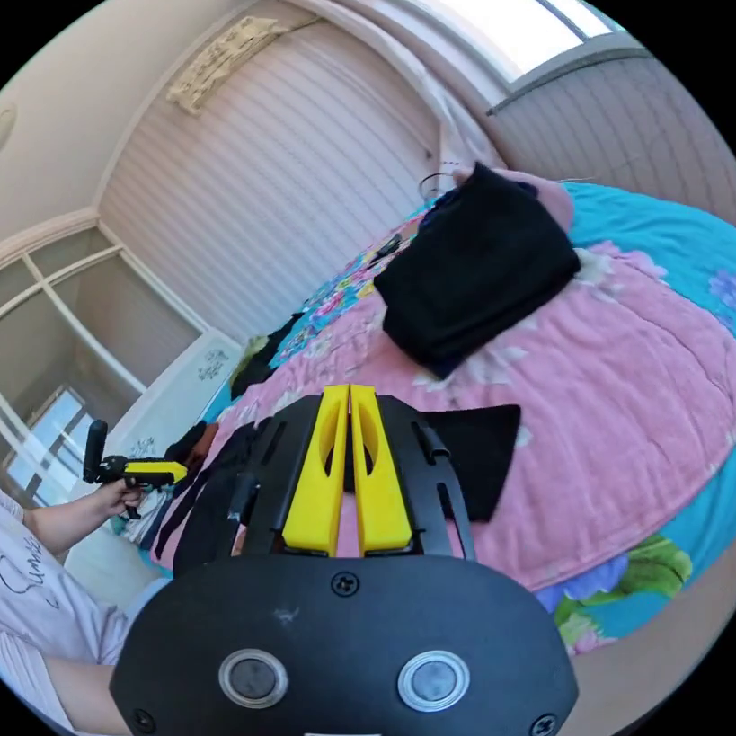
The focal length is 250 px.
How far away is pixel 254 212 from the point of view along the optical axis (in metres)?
1.774

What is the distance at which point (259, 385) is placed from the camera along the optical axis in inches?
47.74

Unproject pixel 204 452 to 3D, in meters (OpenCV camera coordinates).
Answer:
(-0.749, 0.381, 0.966)

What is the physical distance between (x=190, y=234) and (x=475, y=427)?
8.661 ft

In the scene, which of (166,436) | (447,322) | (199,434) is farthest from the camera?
(166,436)

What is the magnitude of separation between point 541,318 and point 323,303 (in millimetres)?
1387

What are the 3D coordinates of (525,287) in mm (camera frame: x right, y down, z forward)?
(250, -130, 350)

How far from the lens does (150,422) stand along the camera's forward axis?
1.401 m

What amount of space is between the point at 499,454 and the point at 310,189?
217.9 centimetres

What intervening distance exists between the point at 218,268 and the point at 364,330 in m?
2.023

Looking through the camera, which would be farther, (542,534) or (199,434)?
(199,434)

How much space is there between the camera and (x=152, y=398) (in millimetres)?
1504

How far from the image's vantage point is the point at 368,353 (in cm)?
64.8

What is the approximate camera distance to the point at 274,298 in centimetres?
223.5

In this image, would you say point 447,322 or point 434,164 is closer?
point 447,322

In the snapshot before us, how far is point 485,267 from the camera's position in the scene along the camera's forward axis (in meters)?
0.382

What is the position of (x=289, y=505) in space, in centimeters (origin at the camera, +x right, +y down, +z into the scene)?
(-2.2, 3.9, 6.3)

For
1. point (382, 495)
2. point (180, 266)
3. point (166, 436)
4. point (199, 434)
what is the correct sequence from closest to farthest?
point (382, 495) < point (199, 434) < point (166, 436) < point (180, 266)

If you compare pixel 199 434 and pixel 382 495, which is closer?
pixel 382 495

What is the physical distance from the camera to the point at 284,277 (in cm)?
212.5

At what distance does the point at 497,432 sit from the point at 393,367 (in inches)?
11.20

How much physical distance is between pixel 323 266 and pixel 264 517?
7.411 feet

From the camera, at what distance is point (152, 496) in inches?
33.53
